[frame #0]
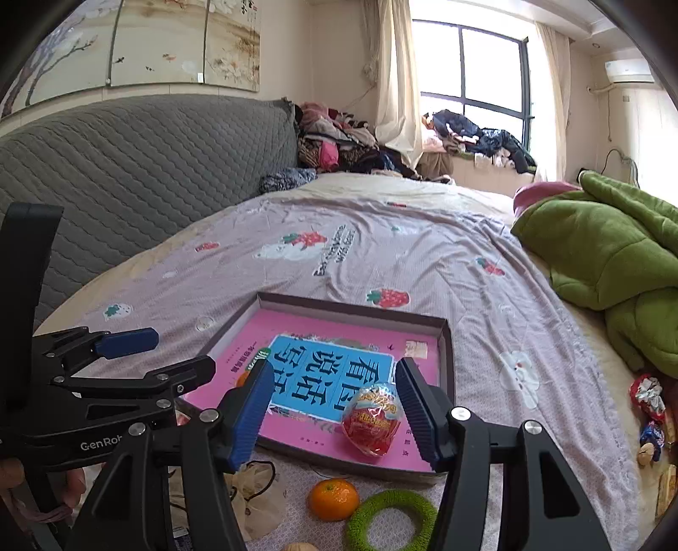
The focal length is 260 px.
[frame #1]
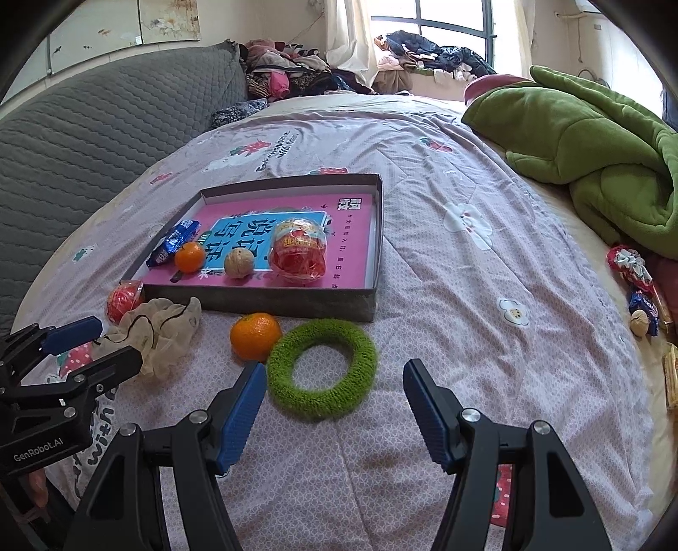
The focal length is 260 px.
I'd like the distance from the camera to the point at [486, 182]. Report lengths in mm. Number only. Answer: 362
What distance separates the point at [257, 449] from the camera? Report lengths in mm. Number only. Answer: 142
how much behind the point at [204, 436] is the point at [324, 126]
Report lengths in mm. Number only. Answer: 555
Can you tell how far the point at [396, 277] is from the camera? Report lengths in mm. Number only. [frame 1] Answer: 234
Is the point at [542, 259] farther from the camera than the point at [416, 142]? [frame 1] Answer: Nope
